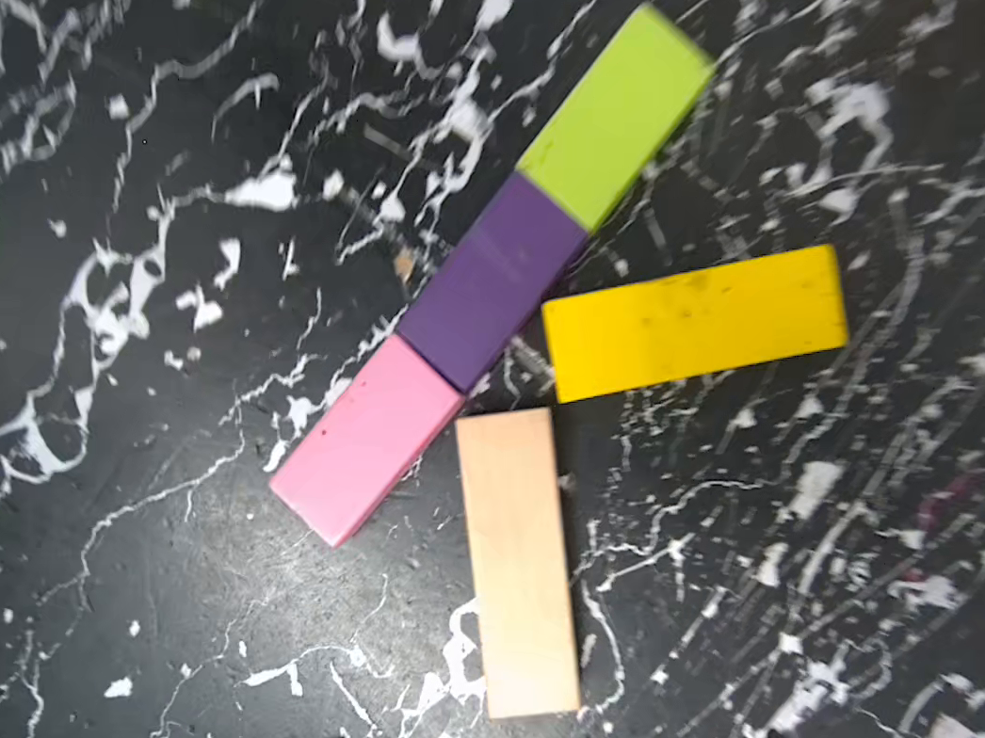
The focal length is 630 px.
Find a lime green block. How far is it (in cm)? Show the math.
Pixel: (634, 97)
Opposite edges: (553, 200), (682, 33)
Apparent size = sqrt((682 - 553)^2 + (200 - 33)^2) = 211 px
True size: about 6.0 cm
Distance = focal length * true size / apparent size = 630 * 6.0 / 211 = 17.9 cm
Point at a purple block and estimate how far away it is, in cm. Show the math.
Pixel: (495, 277)
Opposite edges: (429, 365), (554, 203)
Apparent size = sqrt((554 - 429)^2 + (365 - 203)^2) = 205 px
True size: about 6.0 cm
Distance = focal length * true size / apparent size = 630 * 6.0 / 205 = 18.4 cm
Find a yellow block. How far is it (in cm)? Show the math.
Pixel: (728, 316)
Opposite edges: (550, 352), (841, 294)
Apparent size = sqrt((841 - 550)^2 + (352 - 294)^2) = 297 px
True size: about 9.0 cm
Distance = focal length * true size / apparent size = 630 * 9.0 / 297 = 19.1 cm
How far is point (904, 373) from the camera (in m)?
0.207
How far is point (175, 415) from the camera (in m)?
0.208
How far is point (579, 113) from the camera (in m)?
0.191
